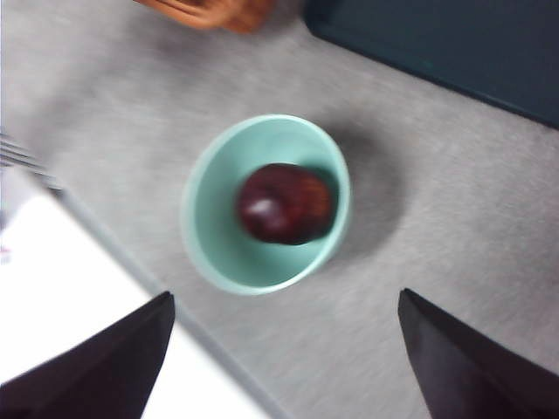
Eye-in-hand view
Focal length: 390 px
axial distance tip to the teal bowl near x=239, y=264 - 5.5 inches
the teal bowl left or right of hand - left
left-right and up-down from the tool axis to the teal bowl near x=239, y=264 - 1.3 inches to the left, 2.6 inches down
